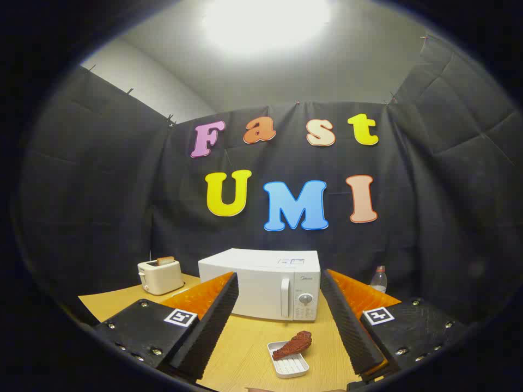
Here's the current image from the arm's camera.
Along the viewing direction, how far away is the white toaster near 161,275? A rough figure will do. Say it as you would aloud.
Six hundred twenty-six millimetres
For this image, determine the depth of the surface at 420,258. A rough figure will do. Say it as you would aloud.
Five hundred seventy-nine millimetres
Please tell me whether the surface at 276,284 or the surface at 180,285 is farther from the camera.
The surface at 180,285
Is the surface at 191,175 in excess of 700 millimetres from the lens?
Yes
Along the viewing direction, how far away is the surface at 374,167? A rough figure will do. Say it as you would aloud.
Eight hundred sixty millimetres
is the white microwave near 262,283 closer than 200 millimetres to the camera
No
